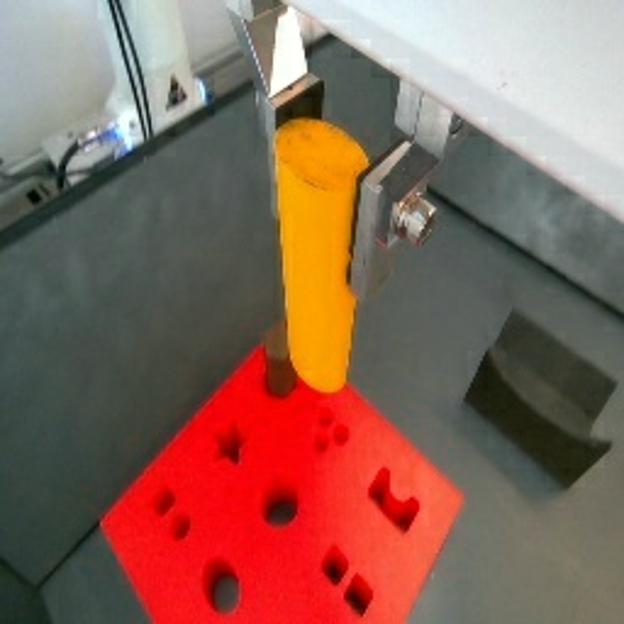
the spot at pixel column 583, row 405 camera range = 42.8cm
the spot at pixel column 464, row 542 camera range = 36.9cm
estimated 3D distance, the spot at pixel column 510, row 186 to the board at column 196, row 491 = 53.2cm
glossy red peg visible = NO
